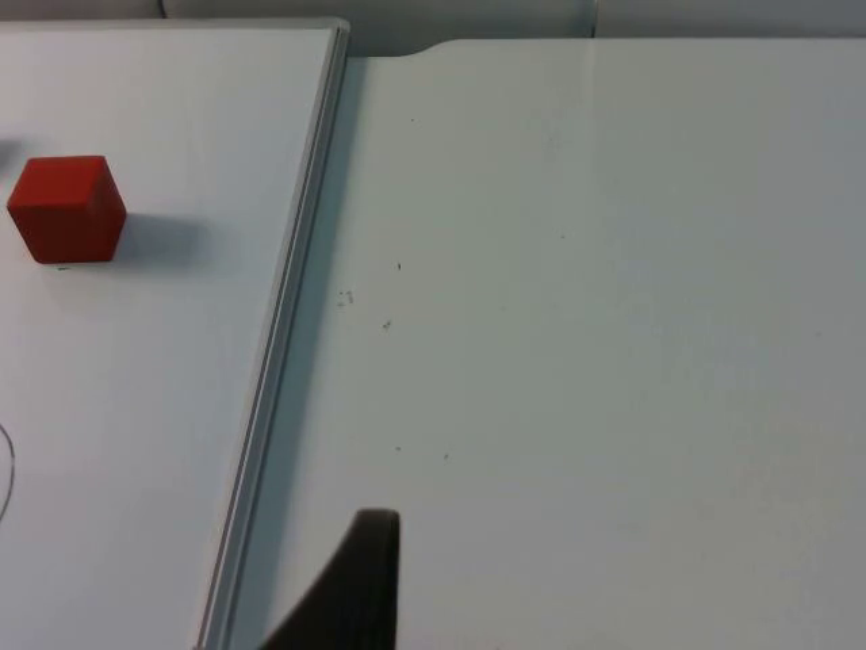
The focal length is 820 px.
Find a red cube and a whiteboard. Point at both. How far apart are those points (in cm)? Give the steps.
Red cube: pixel (68, 210), depth ~ 50.8 cm
Whiteboard: pixel (133, 355), depth ~ 48.9 cm
Gap in the image plane ~ 10.0 cm
Depth gap = 50.8 - 48.9 = 1.9 cm
Distance = sqrt(gap in the image plane**2 + depth gap**2) = sqrt(10.0**2 + 1.9**2) = 10.2 cm
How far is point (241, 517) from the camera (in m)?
0.418
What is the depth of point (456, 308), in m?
0.513
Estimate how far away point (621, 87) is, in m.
0.663
